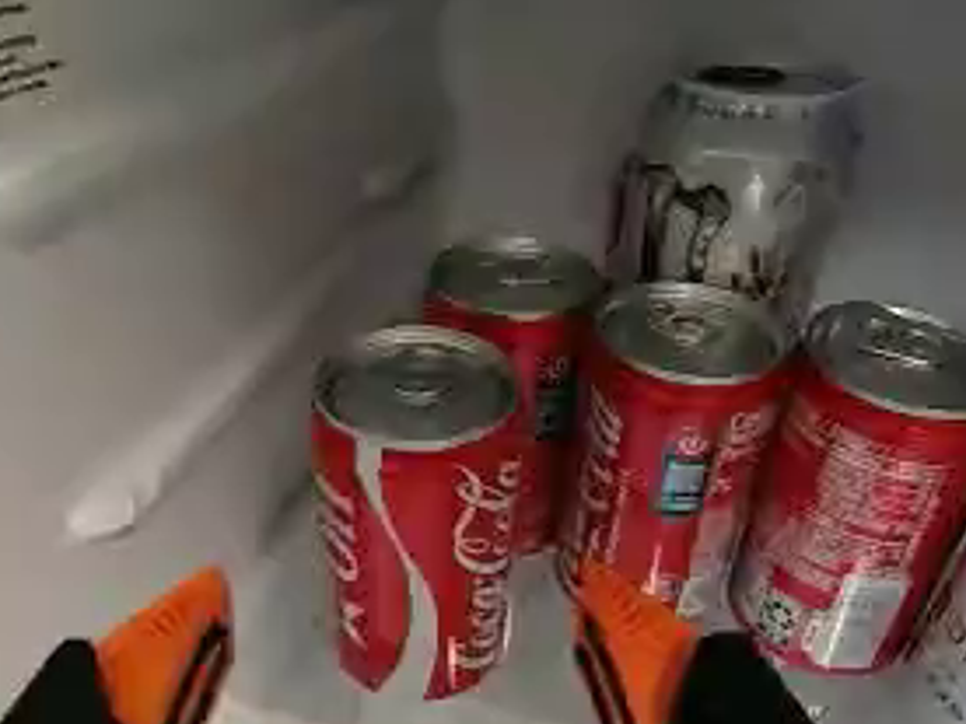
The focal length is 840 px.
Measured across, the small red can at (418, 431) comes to 5 cm.
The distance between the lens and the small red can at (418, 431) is 20 cm.
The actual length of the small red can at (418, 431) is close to 11 cm.
